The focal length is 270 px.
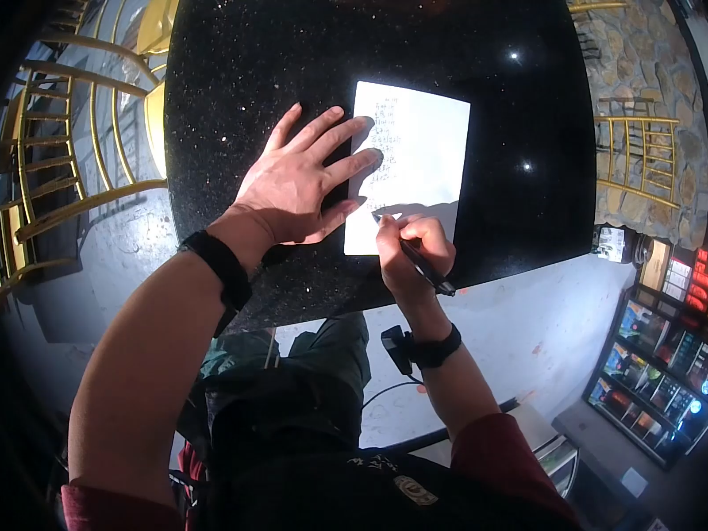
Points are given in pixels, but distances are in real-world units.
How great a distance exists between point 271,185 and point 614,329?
3525 millimetres

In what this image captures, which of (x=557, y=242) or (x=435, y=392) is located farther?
(x=557, y=242)

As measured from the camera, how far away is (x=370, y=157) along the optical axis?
0.936ft

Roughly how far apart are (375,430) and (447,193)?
5.957 ft

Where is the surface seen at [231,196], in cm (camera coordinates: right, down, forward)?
(-14.1, -7.8, 28.3)

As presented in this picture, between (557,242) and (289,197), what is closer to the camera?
(289,197)

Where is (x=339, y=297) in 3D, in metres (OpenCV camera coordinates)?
(-0.018, 0.040, 0.349)

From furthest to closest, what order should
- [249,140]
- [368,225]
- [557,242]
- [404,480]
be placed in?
[557,242]
[368,225]
[249,140]
[404,480]

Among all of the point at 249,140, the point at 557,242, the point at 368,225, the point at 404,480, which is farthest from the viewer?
the point at 557,242

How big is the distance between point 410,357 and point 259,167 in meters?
0.298

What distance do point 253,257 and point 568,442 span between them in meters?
2.382

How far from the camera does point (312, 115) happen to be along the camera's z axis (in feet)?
0.891

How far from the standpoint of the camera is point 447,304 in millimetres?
1416

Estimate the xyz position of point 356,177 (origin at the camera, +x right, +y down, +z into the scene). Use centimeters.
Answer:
(0.1, -10.1, 30.4)

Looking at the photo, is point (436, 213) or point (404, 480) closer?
point (404, 480)

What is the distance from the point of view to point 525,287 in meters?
1.461

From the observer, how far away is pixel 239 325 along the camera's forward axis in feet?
1.096

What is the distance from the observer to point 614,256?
130.7 cm

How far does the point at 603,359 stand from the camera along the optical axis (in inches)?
78.97

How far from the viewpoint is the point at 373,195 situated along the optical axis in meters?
0.315

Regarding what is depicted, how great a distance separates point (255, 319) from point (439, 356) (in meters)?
0.241

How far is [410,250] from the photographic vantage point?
27.9cm

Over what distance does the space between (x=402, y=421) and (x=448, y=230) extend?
1.642 meters
